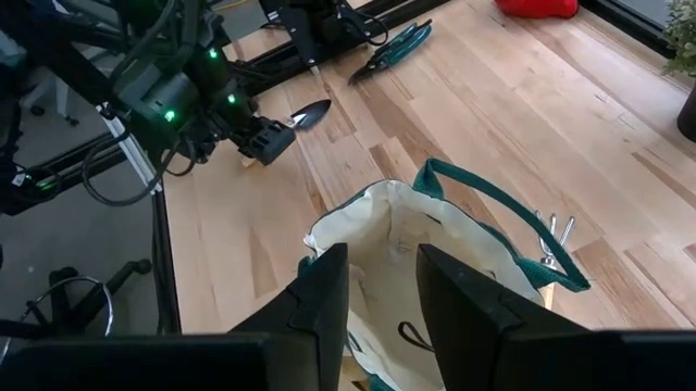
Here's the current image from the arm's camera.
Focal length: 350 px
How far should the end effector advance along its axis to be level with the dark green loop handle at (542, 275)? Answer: 11.1 cm.
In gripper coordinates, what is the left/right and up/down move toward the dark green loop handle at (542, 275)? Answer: Right: 11.9 cm; down: 8.1 cm.
